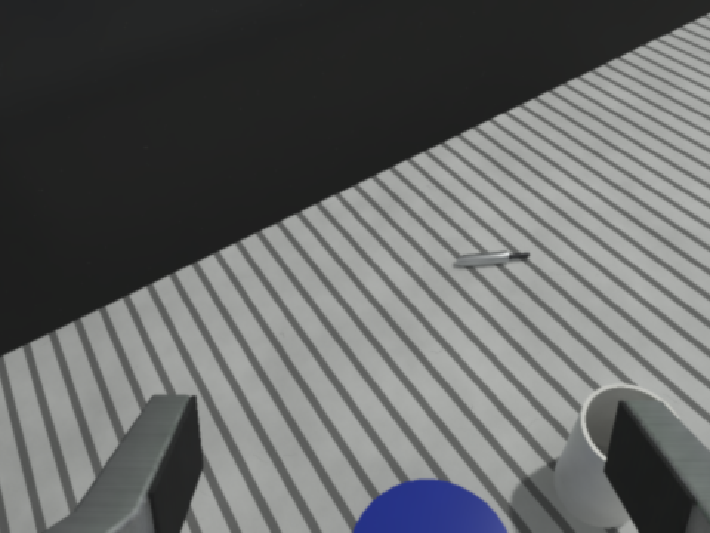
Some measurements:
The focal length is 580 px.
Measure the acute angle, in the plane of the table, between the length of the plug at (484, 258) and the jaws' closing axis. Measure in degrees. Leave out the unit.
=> 3
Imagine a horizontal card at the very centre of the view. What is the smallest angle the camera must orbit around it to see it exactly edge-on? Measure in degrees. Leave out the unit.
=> 49
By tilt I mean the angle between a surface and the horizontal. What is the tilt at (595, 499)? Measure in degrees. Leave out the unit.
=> 90
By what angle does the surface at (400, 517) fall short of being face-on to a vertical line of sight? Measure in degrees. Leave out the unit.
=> 0
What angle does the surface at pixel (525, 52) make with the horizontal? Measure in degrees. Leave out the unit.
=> 90
